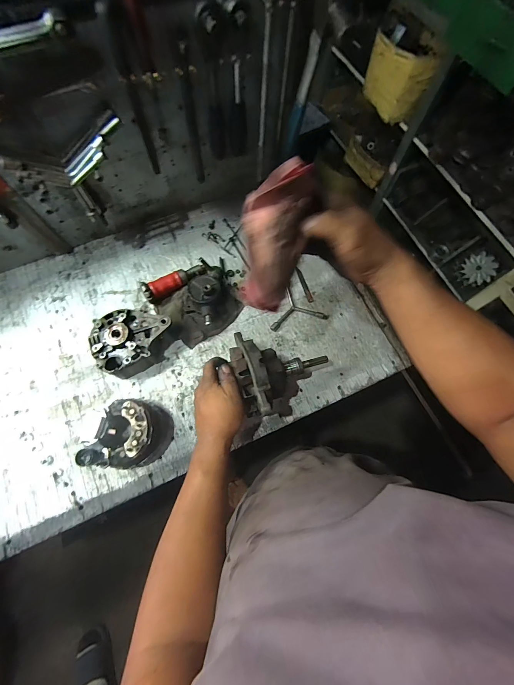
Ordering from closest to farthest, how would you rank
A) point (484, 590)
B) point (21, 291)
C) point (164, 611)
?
point (484, 590) < point (164, 611) < point (21, 291)

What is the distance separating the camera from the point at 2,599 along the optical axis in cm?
115.0

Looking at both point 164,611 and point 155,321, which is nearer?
point 164,611

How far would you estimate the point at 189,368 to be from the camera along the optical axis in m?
0.621

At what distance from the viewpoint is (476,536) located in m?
0.200

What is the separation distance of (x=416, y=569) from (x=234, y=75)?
2.322ft

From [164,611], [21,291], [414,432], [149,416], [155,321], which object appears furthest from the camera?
[414,432]

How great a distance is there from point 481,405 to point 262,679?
0.321 metres

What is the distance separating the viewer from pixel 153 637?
0.301 meters

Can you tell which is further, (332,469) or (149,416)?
(149,416)

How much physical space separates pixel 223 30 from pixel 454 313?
0.525 meters

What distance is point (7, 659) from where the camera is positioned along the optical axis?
1.052 meters

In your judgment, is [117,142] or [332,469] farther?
[117,142]

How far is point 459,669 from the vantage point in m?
0.148

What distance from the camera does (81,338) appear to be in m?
0.644

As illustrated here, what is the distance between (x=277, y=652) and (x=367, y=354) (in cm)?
52.1

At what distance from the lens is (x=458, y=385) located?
0.345 metres

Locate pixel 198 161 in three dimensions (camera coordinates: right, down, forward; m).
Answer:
(-0.125, -0.389, 0.635)

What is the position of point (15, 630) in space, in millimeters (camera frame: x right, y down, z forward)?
(-905, 1082, 1111)

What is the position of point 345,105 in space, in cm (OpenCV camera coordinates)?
(44.5, -119.8, 149.2)

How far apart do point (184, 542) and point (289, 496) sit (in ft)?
0.495

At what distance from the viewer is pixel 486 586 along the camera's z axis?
174 millimetres

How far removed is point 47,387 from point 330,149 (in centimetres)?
166.1
